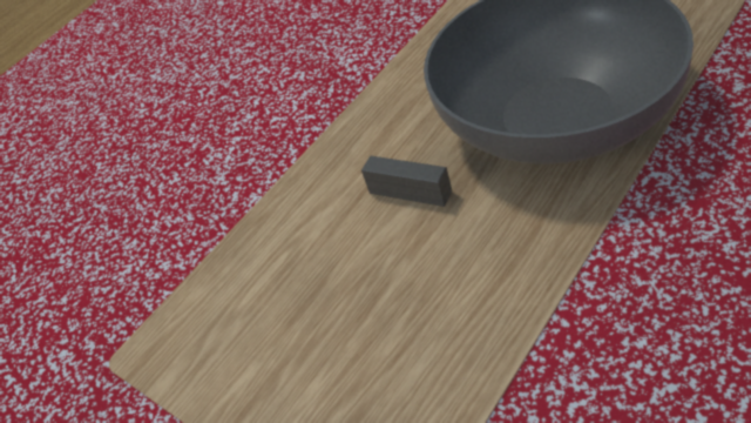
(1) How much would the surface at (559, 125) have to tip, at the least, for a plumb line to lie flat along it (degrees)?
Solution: 90°
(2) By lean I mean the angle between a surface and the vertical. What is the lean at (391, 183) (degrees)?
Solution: 0°
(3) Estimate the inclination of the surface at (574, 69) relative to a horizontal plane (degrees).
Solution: 27°
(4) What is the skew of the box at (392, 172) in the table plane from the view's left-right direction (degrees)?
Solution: 26°
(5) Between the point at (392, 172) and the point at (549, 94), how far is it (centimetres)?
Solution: 17.9 cm
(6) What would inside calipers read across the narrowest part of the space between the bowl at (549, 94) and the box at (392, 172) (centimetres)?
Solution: 2.6 cm
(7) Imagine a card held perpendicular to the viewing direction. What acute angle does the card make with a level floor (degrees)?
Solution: 45°
